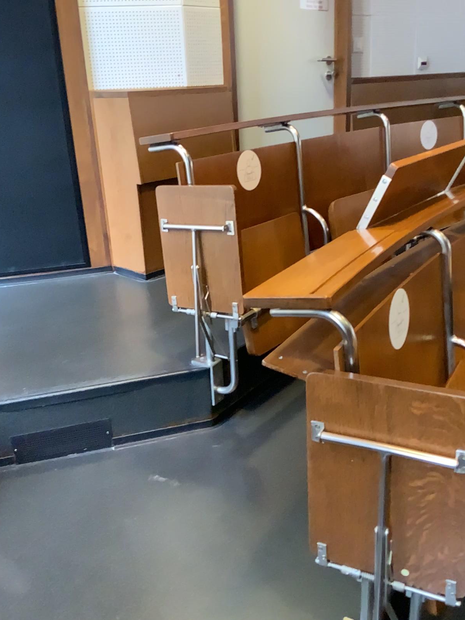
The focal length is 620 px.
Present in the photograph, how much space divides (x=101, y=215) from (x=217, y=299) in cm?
136

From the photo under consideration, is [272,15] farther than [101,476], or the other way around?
[272,15]

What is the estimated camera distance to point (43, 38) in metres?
2.78

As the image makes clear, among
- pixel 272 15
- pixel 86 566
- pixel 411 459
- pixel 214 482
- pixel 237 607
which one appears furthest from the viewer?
pixel 272 15

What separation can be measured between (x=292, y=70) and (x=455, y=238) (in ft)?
7.02

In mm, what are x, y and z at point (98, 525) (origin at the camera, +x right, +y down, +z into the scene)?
(-367, 591, 1720)

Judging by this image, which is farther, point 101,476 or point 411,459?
point 101,476

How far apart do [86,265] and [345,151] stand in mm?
1434

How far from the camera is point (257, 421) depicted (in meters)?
2.18

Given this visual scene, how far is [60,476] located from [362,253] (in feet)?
3.97

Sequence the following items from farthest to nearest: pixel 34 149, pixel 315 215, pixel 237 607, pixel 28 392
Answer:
pixel 34 149
pixel 315 215
pixel 28 392
pixel 237 607

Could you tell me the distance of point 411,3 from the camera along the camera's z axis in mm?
3927

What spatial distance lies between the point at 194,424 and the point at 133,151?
1370mm

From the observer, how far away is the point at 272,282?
1.20 metres

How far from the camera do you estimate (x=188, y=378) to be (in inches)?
82.8

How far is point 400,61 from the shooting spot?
3996 mm

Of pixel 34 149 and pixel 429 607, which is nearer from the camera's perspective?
pixel 429 607

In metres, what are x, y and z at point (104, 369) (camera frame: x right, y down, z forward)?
(-0.44, 0.20, 2.12)

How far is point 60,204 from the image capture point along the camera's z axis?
305 centimetres

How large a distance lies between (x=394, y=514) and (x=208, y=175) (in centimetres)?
130

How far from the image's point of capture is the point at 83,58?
2846 millimetres

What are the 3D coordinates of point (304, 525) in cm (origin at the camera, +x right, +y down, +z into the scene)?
(19, 58, 166)

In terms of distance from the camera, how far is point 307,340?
124 centimetres
